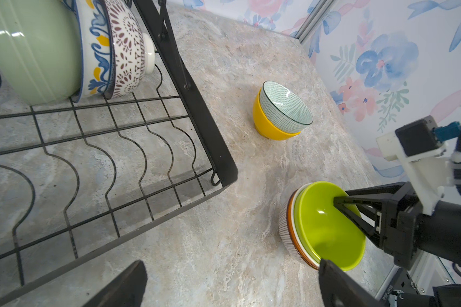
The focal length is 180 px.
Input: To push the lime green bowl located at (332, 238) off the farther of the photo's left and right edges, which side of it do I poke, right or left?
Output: right
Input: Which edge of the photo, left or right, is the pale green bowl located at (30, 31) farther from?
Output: right
